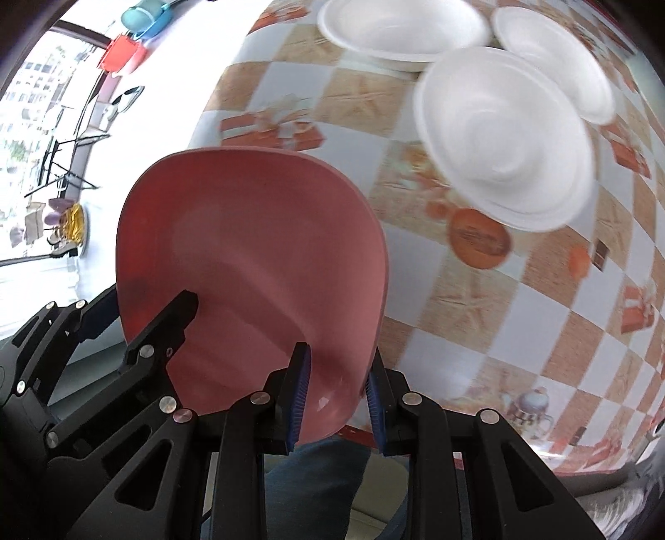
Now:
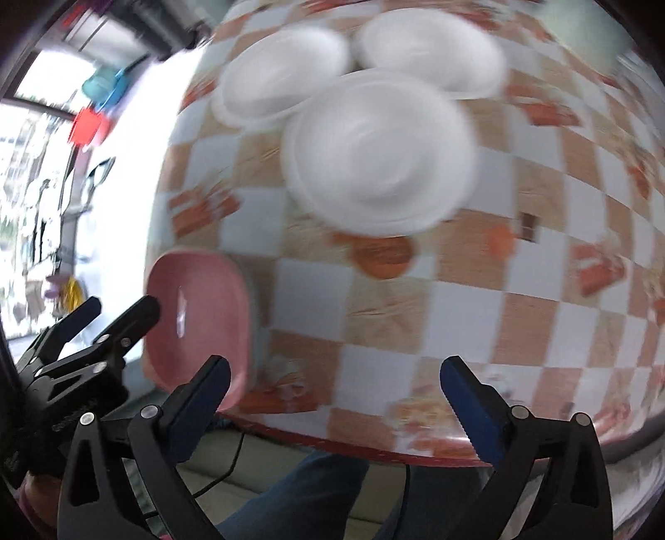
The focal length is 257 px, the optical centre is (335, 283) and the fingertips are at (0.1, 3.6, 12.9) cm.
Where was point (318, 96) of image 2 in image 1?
[457, 53]
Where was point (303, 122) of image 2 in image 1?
[436, 71]
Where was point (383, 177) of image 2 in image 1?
[495, 162]
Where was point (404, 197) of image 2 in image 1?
[511, 189]
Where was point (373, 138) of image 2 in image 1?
[491, 118]
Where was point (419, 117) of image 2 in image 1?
[540, 117]
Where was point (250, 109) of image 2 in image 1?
[356, 37]
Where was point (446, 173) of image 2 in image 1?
[561, 182]
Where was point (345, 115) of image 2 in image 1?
[475, 84]
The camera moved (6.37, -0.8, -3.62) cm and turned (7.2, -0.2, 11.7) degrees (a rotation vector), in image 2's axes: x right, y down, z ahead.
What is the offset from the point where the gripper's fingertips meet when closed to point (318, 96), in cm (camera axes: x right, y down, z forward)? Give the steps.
Same point in image 1: (457, 53)
Lens distortion: too large to triangulate
Estimated depth: about 15.7 cm
Right of the camera: about -1.2 cm
Down from the camera: about -14.2 cm
From the fingertips = (right, down, depth) - fingertips = (-1.2, -14.2, 15.7) - (0.1, 3.6, 12.9) = (-1.3, -17.8, 2.8) cm
If I closed now, would that point be between the fingertips? no
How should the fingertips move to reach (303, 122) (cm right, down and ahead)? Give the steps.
Same point in image 1: (436, 71)
Lens distortion: too large to triangulate
Estimated depth: about 16.4 cm
Right of the camera: about -2.4 cm
Down from the camera: about -12.1 cm
From the fingertips = (right, down, depth) - fingertips = (-2.4, -12.1, 16.4) - (0.1, 3.6, 12.9) = (-2.5, -15.7, 3.5) cm
If I closed now, would that point be between the fingertips? no
